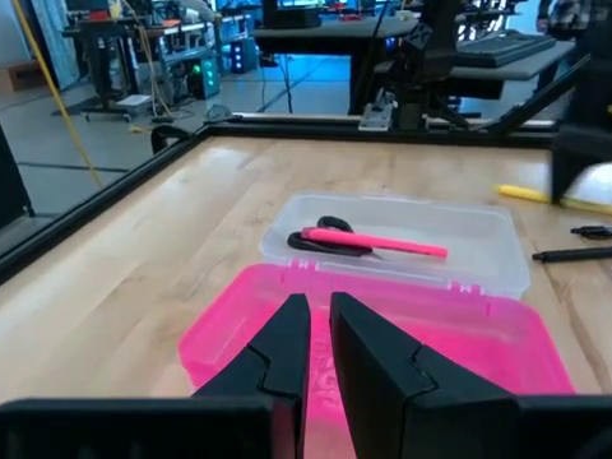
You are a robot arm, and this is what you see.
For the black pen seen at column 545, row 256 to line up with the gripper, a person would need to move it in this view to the left.
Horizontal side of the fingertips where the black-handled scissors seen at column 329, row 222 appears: right
